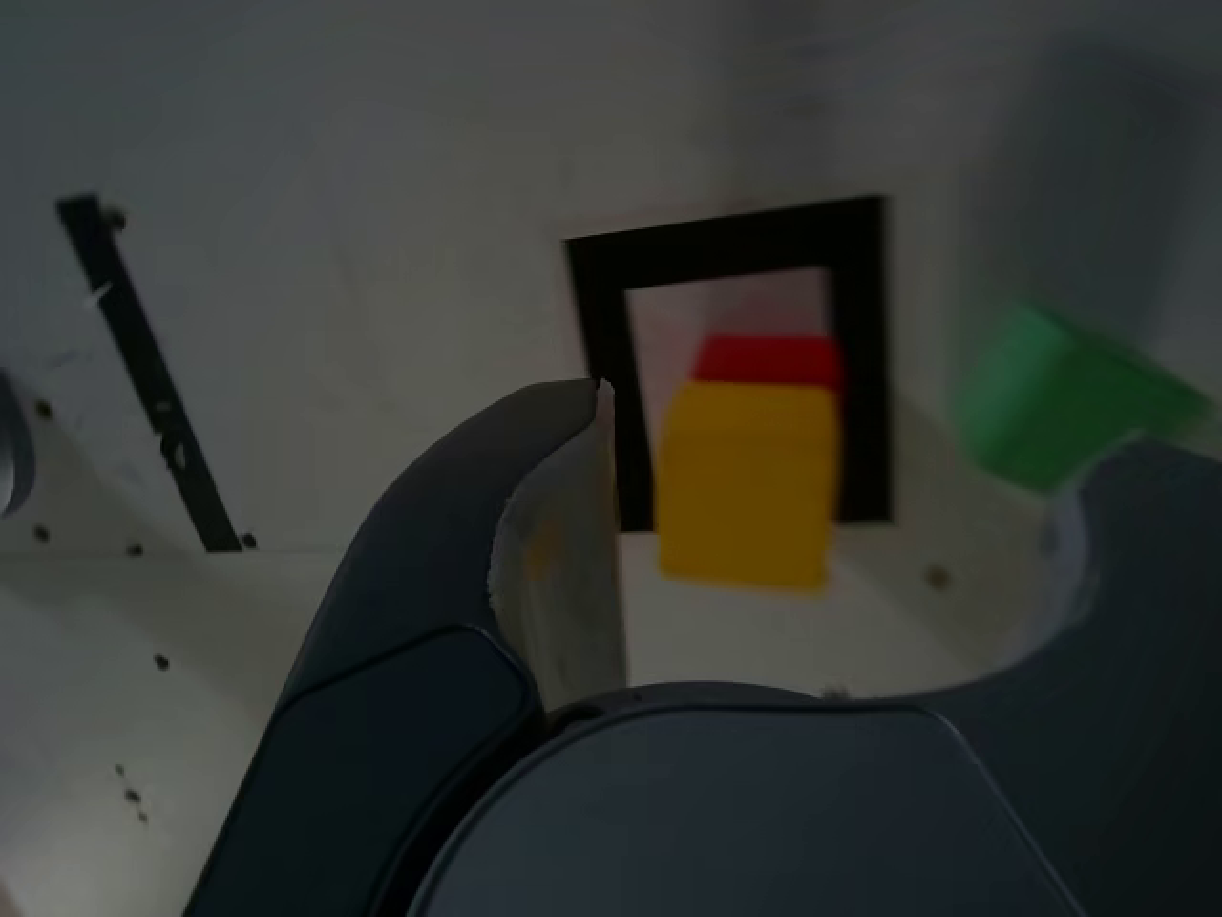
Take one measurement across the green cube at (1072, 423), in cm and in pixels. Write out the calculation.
Physical size ~ 4.0 cm
Edges: (1040, 489), (1112, 344)
Size in the image = sqrt((1112 - 1040)**2 + (489 - 344)**2) = 162 px
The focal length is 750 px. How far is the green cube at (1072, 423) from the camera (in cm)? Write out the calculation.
Depth = focal length * physical size / size in the image = 750 * 4.0 / 162 = 18.5 cm
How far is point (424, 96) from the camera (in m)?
0.228
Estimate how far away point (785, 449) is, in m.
0.185
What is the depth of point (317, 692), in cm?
6.8
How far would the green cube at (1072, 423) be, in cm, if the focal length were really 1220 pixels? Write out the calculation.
Depth = focal length * physical size / size in the image = 1220 * 4.0 / 162 = 30.1 cm
